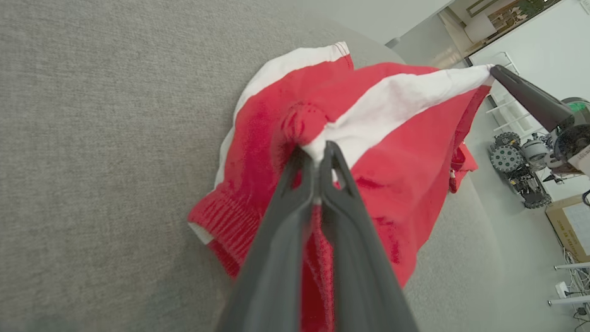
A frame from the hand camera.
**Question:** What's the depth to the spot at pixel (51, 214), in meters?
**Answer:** 0.127 meters or so.

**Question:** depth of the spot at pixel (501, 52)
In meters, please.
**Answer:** That's 3.055 meters.

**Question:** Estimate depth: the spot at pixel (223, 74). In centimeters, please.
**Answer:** The depth is 21.9 centimeters.

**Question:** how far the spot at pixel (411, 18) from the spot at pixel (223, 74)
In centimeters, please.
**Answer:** Just about 98.9 centimeters.

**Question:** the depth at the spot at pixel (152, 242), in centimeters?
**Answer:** That's 14.8 centimeters.

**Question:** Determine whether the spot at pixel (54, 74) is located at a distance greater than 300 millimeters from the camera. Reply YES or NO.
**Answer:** NO

